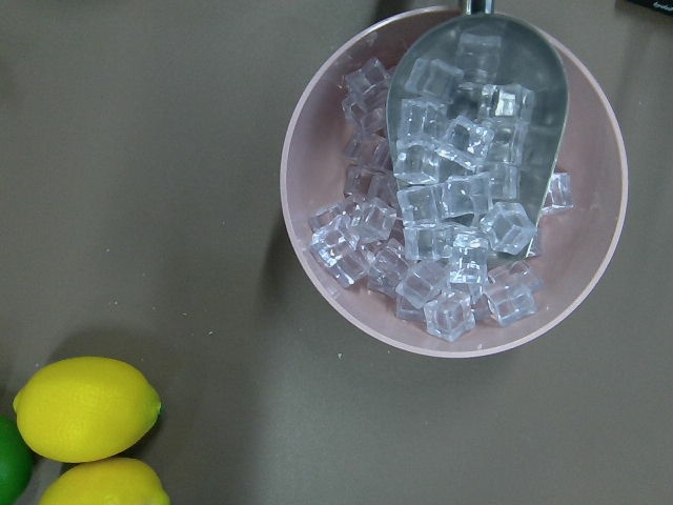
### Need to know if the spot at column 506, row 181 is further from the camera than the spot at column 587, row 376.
no

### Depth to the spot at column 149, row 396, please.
approximately 33.4 centimeters

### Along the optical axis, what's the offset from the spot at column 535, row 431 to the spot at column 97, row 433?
approximately -7.0 centimeters

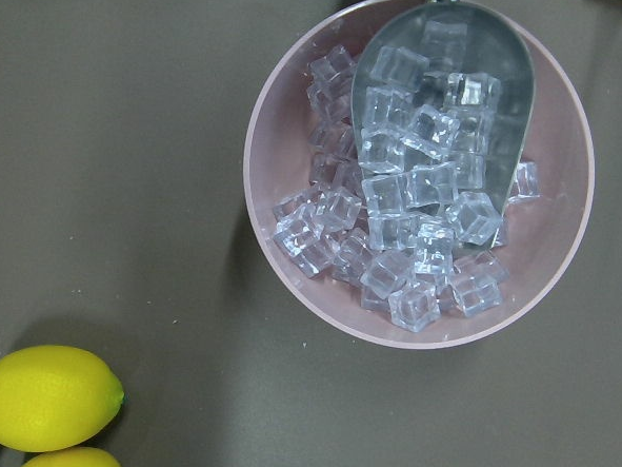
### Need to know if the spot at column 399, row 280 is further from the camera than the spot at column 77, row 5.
no

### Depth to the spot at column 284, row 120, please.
approximately 31.4 centimeters

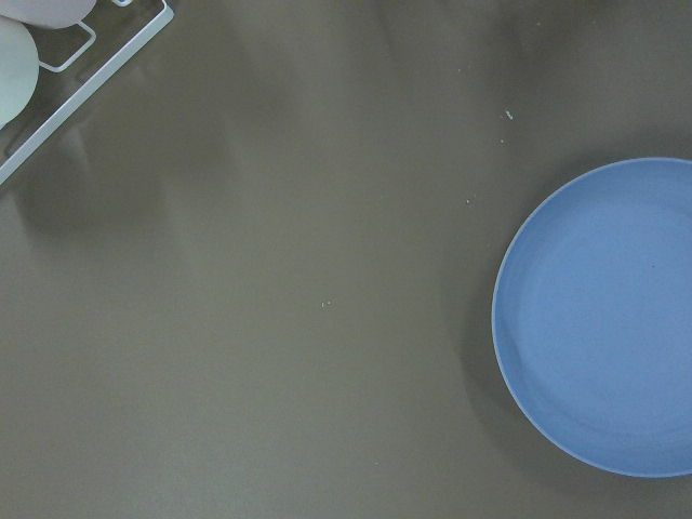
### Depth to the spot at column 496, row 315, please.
approximately 36.9 centimeters

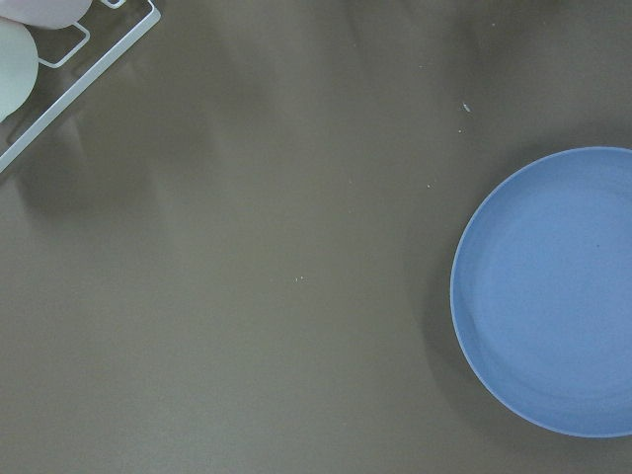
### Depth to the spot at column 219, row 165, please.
approximately 39.7 centimeters

